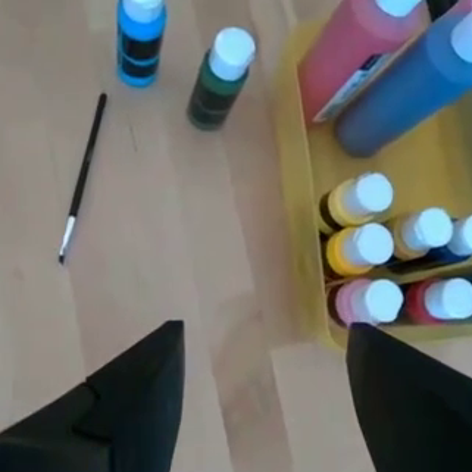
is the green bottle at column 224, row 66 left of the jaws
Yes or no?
Yes
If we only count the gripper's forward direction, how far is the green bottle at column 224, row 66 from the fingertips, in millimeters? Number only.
244
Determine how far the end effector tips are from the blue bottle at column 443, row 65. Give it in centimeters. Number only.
26.8
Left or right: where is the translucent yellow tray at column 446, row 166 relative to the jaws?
right
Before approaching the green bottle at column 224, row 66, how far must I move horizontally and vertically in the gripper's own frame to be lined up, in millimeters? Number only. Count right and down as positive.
[-13, -66]
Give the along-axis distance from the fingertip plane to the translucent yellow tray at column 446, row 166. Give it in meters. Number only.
0.358
